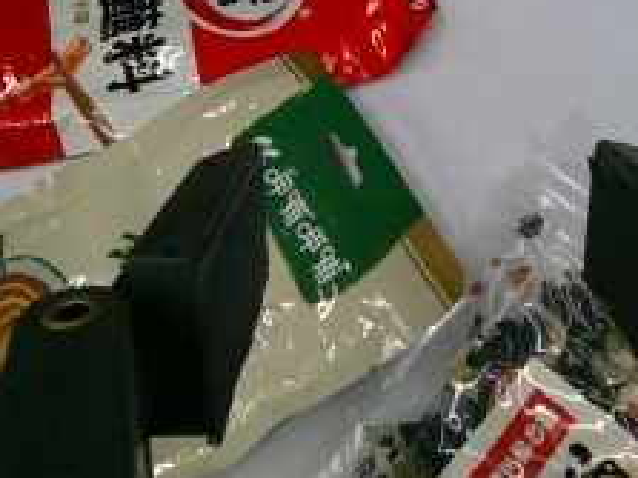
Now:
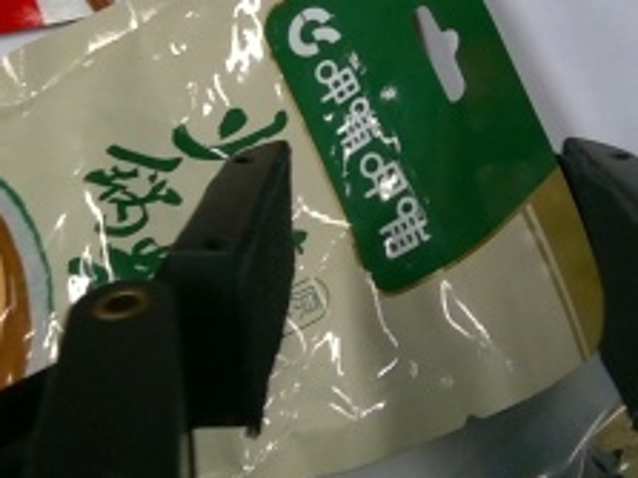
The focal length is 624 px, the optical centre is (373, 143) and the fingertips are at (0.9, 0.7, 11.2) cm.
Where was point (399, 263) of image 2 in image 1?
[325, 287]
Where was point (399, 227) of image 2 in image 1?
[323, 265]
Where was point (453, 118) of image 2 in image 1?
[356, 197]
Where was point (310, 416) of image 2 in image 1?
[271, 392]
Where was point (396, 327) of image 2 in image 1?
[324, 327]
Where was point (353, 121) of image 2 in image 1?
[290, 205]
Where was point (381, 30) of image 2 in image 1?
[306, 148]
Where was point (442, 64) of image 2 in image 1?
[346, 166]
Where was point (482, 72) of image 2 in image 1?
[373, 170]
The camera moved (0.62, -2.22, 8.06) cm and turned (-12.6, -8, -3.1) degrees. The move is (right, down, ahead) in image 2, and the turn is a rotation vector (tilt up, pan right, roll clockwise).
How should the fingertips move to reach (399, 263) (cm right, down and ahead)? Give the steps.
In image 1: (325, 287)
Lens distortion: small
With the camera's turn undone = (325, 287) rotated by (12.6, 8, 3.1) degrees = (409, 147)
Shift in y = 147 - 263 = -116 px
Pixels from centre = 147 - 143 = 4 px
Depth = (focal length * move down - pixels from centre * move ahead) / shift = (624 * (-2.22) - 4 * 8.06) / (-116) = (-1385.28 - 32.24) / (-116) = -1417.52 / (-116) = 12.2 cm
Right of the camera = (x - centre x) * depth / focal length = (399 - 373) * 12.2 / 624 = 0.5 cm
Down from the camera = (y - centre y) * depth / focal length = (263 - 143) * 12.2 / 624 = 2.3 cm
Offset = (right, down, depth) - fingertips = (0.5, 2.3, 12.2) - (0.9, 0.7, 11.2) = (-0.4, 1.6, 1.0) cm
Is that point where the fingertips would close? no
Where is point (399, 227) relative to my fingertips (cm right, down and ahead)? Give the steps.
In image 1: (323, 265)
Lens distortion: small
With the camera's turn undone = (323, 265) rotated by (12.6, 8, 3.1) degrees = (408, 126)
Shift in y = 126 - 227 = -101 px
Pixels from centre = 126 - 143 = -17 px
Depth = (focal length * move down - pixels from centre * move ahead) / shift = (624 * (-2.22) - (-17) * 8.06) / (-101) = (-1385.28 - (-137.02)) / (-101) = -1248.26 / (-101) = 12.4 cm
Right of the camera = (x - centre x) * depth / focal length = (399 - 373) * 12.4 / 624 = 0.5 cm
Down from the camera = (y - centre y) * depth / focal length = (227 - 143) * 12.4 / 624 = 1.7 cm
Offset = (right, down, depth) - fingertips = (0.5, 1.7, 12.4) - (0.9, 0.7, 11.2) = (-0.4, 1.0, 1.2) cm
Is that point where the fingertips would close? maybe
